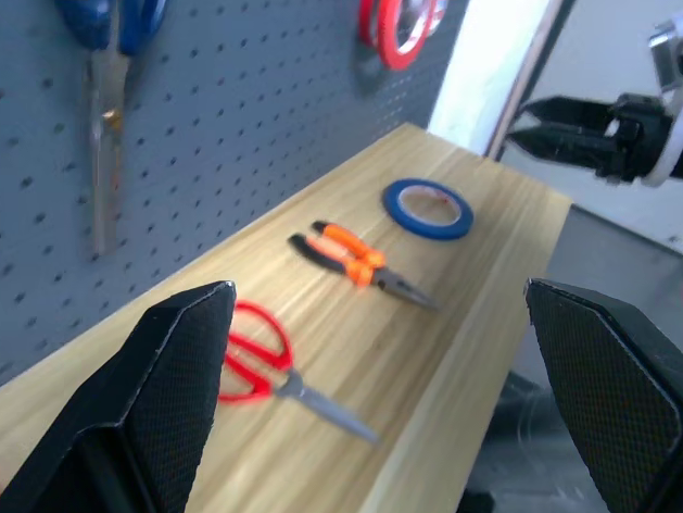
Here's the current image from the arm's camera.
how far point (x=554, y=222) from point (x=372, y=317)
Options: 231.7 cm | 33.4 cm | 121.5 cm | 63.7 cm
33.4 cm
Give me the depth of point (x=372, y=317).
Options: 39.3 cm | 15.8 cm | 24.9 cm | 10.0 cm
39.3 cm
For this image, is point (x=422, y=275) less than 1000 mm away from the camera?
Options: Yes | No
Yes
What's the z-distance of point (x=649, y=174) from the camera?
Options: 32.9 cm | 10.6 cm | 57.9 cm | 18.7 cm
32.9 cm
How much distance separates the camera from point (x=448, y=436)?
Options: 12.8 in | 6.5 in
12.8 in
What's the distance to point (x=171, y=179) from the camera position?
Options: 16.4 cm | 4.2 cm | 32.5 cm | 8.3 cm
32.5 cm
